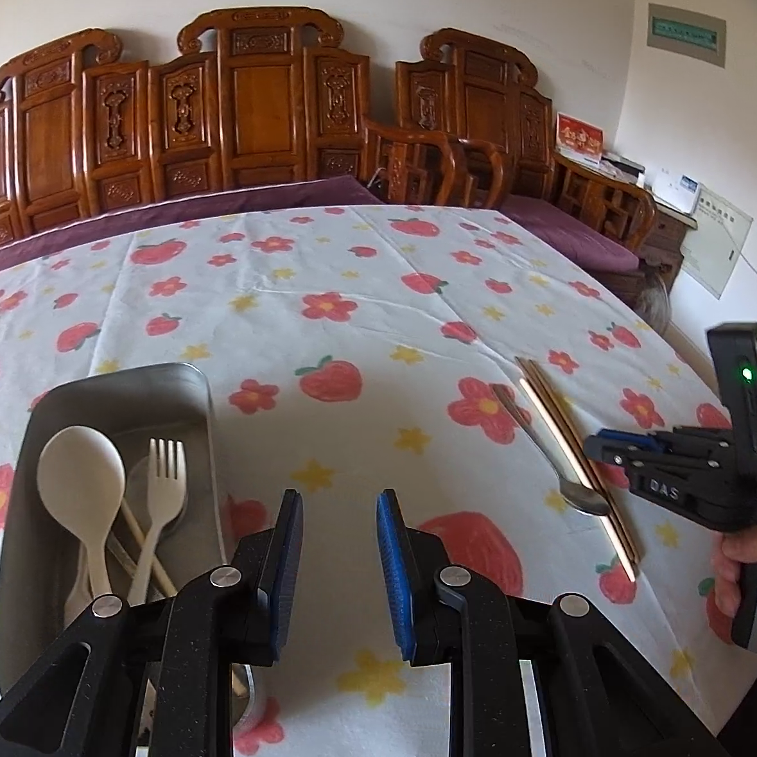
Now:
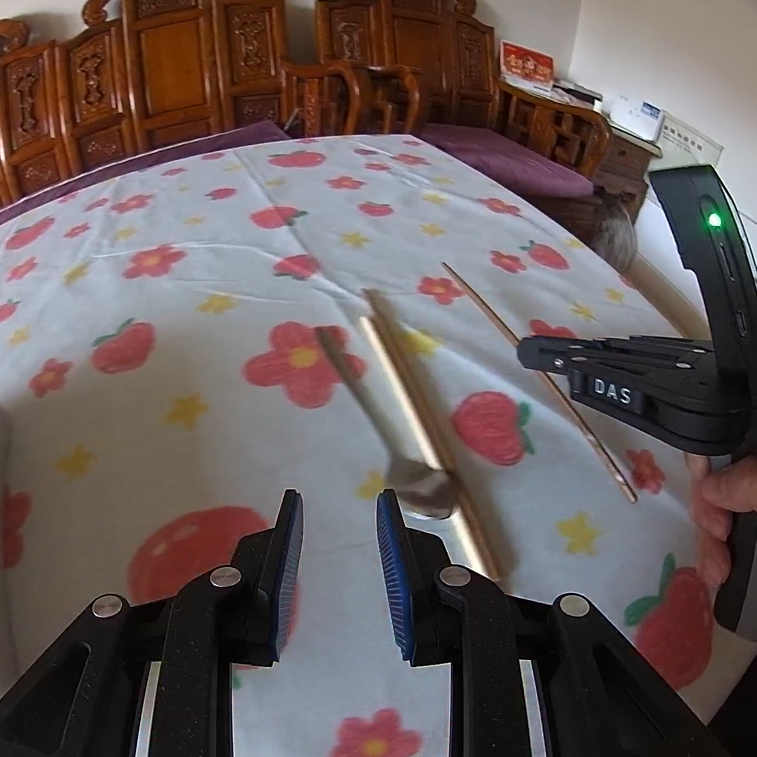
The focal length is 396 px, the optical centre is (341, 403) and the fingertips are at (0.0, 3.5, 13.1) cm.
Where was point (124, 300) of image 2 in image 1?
[314, 337]
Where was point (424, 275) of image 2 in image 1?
[550, 349]
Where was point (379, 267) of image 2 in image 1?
[518, 339]
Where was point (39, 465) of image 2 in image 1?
[268, 476]
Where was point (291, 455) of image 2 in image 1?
[499, 476]
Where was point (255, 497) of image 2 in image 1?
[482, 505]
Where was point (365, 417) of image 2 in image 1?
[539, 451]
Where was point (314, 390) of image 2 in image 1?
[502, 431]
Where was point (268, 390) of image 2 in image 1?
[471, 428]
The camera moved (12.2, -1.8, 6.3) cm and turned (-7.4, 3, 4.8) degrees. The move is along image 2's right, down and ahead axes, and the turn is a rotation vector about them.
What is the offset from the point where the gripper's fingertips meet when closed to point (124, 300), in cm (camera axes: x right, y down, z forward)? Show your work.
Same point in image 1: (314, 337)
Lens distortion: too large to triangulate
Depth by eye ≈ 26.9 cm
Right of the camera ≈ -17.0 cm
Down from the camera ≈ -8.1 cm
Offset = (right, down, depth) − fingertips = (-17.0, -8.1, 26.9) − (0.0, 3.5, 13.1) = (-17.0, -11.6, 13.8) cm
Between the fingers? no
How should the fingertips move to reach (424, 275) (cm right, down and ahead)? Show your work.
Same point in image 1: (550, 349)
Lens distortion: too large to triangulate
Depth by eye ≈ 29.8 cm
Right of the camera ≈ 6.6 cm
Down from the camera ≈ -10.2 cm
Offset = (right, down, depth) − fingertips = (6.6, -10.2, 29.8) − (0.0, 3.5, 13.1) = (6.6, -13.7, 16.7) cm
Between the fingers? no
